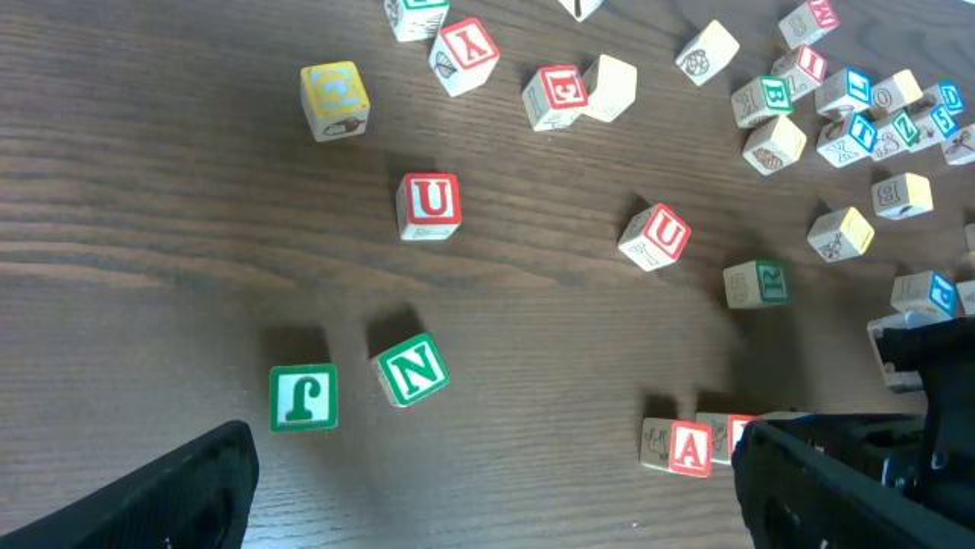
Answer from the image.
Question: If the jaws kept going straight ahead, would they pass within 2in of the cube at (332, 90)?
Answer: No.

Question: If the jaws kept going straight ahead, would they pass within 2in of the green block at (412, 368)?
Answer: No.

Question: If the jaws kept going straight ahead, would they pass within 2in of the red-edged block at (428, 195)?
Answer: Yes.

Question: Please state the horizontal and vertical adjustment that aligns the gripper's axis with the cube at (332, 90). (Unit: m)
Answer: 0.086m to the left, 0.044m up.

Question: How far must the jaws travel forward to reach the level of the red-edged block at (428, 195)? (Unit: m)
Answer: 0.196m.

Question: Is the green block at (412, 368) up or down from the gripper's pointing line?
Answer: Down.

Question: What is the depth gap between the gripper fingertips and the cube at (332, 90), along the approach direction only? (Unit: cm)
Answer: 21.5cm.

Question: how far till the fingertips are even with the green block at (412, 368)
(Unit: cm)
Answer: 13.5cm.

